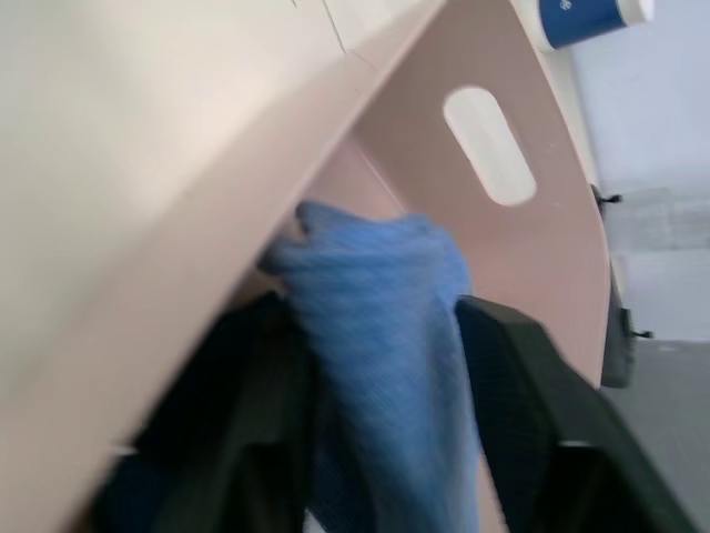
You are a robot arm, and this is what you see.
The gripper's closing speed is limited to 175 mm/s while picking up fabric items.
Query: Give the depth of the point at 574,188 relative to the camera. Report lengths in centimetres. Tell me briefly.
Result: Roughly 20.3 centimeters from the viewpoint.
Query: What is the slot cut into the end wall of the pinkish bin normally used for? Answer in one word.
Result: Carrying
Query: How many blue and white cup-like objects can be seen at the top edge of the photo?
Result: Just one
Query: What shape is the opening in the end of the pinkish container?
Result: A rounded, elongated oval
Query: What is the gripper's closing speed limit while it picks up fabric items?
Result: 175 mm/s
Query: which of the spot @ 383,334 and the point at 560,191 does the camera see from farther away
Answer in a sentence.
Result: The point at 560,191 lies farther out.
